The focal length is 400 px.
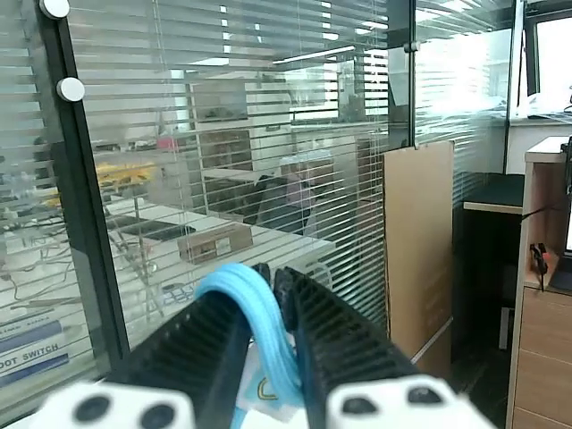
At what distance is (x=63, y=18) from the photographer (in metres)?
0.588

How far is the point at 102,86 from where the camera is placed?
0.652 meters

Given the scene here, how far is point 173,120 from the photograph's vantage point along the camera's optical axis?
75.4 centimetres

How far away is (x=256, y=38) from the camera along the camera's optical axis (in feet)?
2.864

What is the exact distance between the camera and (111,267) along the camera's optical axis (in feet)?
2.245

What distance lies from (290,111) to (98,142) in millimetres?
455

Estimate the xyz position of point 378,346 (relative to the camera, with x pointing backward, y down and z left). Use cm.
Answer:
(-9.4, 3.1, -2.0)

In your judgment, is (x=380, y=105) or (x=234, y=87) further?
(x=380, y=105)

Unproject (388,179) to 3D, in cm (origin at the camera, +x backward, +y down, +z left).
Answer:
(-125.5, -11.1, -29.4)

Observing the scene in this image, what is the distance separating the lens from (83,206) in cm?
64.4

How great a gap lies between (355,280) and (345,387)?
116.7cm

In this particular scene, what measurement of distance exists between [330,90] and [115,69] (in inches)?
22.13

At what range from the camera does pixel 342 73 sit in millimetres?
1092

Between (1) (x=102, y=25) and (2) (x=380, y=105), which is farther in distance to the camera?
(2) (x=380, y=105)

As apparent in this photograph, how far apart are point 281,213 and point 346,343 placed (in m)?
0.889

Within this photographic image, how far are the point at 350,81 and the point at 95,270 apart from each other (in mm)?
806

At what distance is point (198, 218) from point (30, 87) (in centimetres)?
35.4

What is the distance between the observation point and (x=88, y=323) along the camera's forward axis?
26.79 inches

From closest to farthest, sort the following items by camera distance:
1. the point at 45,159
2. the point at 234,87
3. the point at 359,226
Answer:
the point at 45,159 < the point at 234,87 < the point at 359,226

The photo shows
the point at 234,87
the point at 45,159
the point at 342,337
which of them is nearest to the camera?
the point at 342,337

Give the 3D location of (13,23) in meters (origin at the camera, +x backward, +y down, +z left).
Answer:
(-0.567, -0.272, 0.398)

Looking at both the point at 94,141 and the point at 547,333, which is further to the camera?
the point at 547,333

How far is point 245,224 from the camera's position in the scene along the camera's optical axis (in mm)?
903
